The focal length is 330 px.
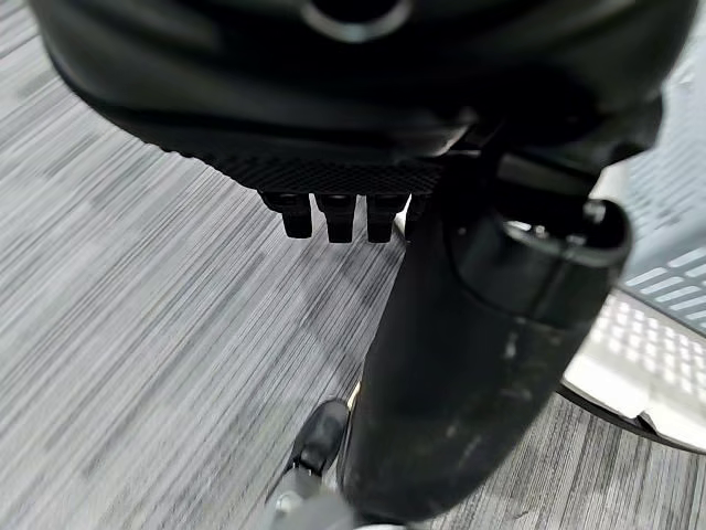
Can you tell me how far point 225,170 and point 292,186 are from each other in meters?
0.017

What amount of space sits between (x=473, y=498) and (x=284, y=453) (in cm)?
32.1

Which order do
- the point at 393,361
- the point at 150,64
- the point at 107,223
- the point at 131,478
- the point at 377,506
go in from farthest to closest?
the point at 107,223 > the point at 131,478 > the point at 377,506 > the point at 393,361 > the point at 150,64

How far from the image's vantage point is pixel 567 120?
0.049 meters

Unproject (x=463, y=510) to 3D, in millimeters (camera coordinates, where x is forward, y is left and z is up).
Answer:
(546, -154, -374)

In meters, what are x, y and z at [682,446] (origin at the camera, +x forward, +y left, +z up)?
(0.242, -0.229, -0.121)

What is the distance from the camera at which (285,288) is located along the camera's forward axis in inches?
24.99

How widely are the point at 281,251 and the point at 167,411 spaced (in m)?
0.332

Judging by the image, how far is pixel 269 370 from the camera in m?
0.581

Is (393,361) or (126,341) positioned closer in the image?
(393,361)

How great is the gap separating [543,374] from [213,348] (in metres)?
0.615

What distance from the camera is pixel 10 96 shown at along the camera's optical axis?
2.344ft

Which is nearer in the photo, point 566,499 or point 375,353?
point 375,353

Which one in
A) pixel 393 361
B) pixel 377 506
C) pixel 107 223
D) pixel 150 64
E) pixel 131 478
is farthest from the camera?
pixel 107 223

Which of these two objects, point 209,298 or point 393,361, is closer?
point 393,361

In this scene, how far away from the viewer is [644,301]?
0.916 ft

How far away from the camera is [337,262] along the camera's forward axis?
670mm

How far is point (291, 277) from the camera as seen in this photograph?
64.4cm

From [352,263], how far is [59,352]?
1.696 ft

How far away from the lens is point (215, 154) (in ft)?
0.220

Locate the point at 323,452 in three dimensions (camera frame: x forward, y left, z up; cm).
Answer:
(52.2, 7.1, -26.7)

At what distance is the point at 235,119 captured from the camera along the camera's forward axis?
0.179 feet

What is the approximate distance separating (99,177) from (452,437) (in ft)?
2.809
